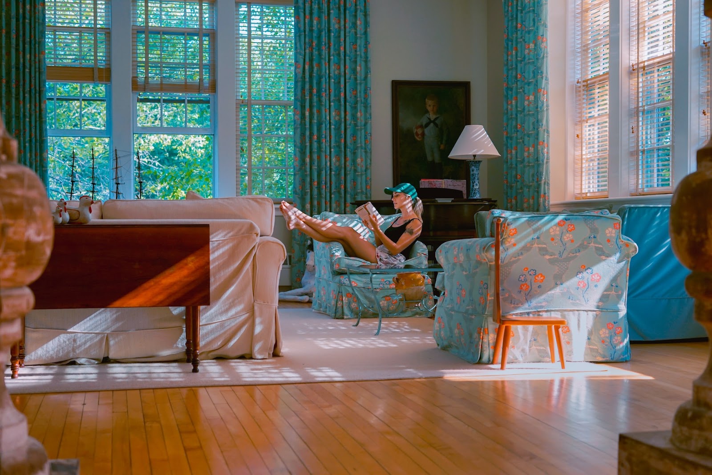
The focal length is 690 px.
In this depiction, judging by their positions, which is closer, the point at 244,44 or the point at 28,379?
the point at 28,379

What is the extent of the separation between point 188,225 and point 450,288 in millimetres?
1489

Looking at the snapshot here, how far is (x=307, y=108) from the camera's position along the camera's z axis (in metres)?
7.36

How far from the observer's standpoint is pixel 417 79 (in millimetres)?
7703

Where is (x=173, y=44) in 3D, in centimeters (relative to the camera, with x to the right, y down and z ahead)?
(-191, -203, 730)

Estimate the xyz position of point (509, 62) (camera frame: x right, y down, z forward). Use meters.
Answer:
(1.51, -1.72, 6.80)

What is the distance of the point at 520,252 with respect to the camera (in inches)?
135

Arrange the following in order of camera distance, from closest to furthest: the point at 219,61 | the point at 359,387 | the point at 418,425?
the point at 418,425
the point at 359,387
the point at 219,61

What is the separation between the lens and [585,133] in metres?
6.14

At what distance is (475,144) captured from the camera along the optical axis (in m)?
6.53

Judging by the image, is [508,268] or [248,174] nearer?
[508,268]

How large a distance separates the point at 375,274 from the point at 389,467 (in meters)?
3.00

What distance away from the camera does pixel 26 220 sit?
815 millimetres

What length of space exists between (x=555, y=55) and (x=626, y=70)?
969 mm

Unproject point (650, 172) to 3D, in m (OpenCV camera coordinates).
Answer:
(2.23, -0.50, 5.26)

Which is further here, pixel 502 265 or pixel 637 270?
pixel 637 270

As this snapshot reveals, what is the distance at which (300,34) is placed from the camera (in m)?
7.34

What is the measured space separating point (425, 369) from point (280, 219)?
4271 millimetres

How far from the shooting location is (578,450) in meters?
2.13

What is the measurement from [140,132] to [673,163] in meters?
5.09

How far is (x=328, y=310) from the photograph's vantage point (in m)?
5.69

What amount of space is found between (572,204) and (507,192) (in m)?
0.89

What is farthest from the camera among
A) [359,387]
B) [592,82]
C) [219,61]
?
[219,61]
